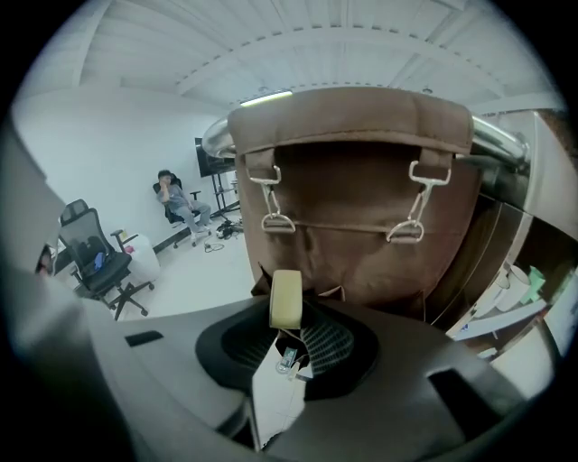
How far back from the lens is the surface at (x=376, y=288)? 14.0 centimetres.
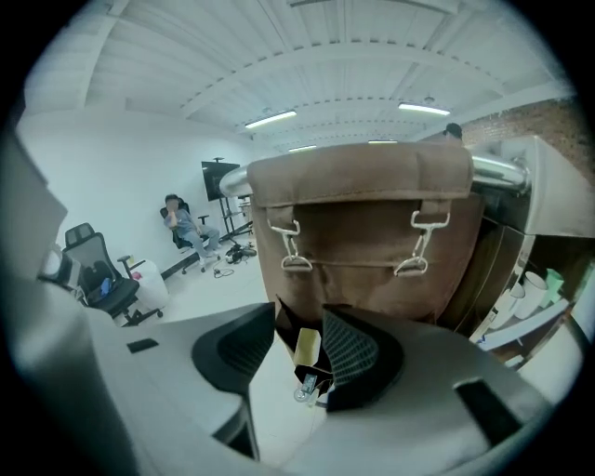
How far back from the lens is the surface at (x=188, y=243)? 212.4 centimetres.
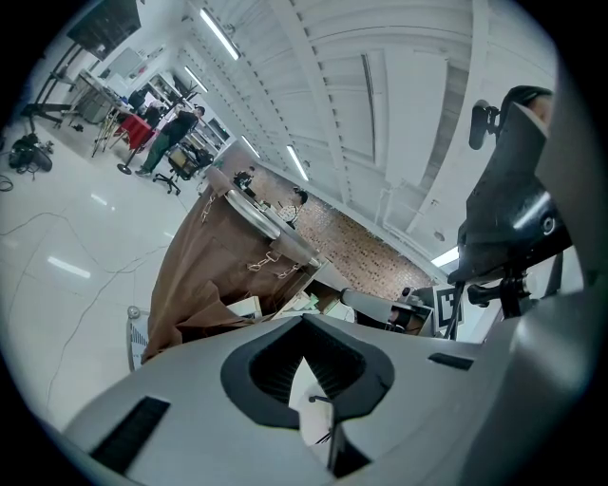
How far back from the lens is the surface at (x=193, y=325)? 27.1 centimetres.
